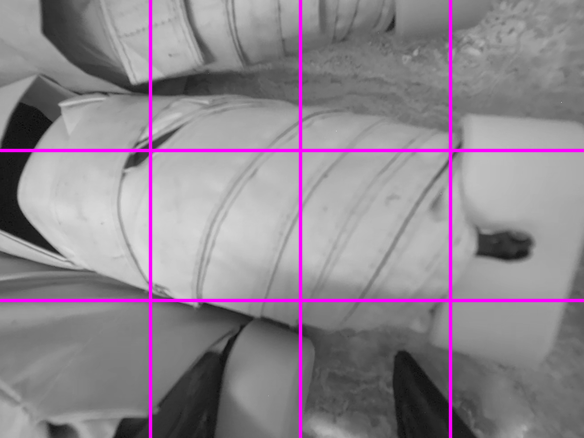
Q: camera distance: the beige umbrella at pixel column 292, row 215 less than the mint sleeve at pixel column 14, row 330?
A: Yes
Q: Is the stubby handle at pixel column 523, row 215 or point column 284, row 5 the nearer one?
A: The stubby handle at pixel column 523, row 215
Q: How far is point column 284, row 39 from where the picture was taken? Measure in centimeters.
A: Around 8.7cm
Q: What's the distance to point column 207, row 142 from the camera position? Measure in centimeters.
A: Around 7.6cm
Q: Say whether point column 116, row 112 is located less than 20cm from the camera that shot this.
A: Yes
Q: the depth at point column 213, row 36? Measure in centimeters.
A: Around 8.6cm
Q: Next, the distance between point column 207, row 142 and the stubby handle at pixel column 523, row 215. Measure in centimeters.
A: Around 7.1cm
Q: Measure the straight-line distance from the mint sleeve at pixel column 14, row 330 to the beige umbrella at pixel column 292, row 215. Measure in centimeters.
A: Around 10.7cm
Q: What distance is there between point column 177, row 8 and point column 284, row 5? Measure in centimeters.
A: Around 3.1cm
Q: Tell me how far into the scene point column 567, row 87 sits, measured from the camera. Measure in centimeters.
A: Around 8.1cm
